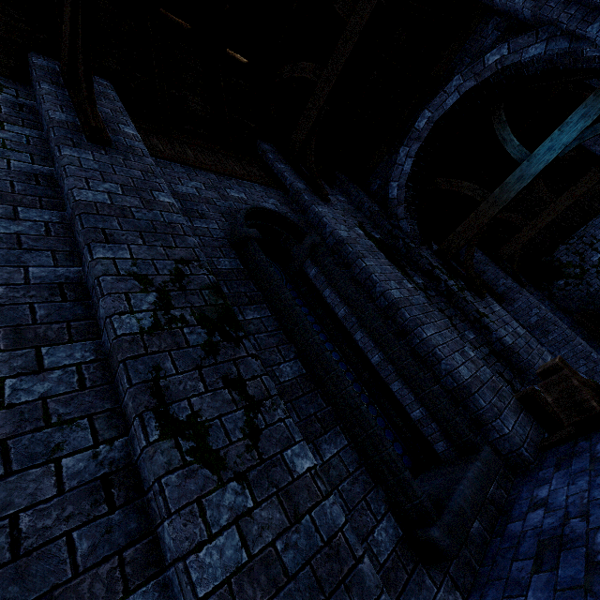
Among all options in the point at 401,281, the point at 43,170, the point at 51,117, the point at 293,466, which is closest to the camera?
the point at 293,466

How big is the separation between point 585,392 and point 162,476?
14.1 feet

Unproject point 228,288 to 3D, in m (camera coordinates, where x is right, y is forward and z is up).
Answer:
(-0.79, 3.29, 0.13)

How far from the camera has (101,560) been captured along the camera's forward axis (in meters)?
1.47

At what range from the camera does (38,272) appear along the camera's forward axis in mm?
2307

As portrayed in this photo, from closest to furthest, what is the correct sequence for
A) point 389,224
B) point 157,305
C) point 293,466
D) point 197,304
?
point 293,466 → point 157,305 → point 197,304 → point 389,224

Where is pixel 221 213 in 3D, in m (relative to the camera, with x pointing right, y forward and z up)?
(-1.13, 4.32, 1.25)

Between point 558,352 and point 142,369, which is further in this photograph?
point 558,352

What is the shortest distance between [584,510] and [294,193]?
578 centimetres

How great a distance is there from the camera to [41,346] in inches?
77.7

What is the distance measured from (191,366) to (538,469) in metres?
4.06

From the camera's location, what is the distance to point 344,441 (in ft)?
8.86

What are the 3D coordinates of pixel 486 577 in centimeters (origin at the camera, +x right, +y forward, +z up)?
(147, 238, -220)

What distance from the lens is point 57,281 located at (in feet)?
7.66

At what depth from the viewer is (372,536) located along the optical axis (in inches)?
88.2

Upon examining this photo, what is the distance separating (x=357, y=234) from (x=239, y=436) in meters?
4.71

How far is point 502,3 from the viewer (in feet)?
19.4

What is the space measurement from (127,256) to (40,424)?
1.32 metres

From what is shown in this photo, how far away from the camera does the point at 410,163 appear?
7.47m

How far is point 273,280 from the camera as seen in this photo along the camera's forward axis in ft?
11.2

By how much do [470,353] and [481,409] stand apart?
104 centimetres

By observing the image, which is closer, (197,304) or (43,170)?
(197,304)
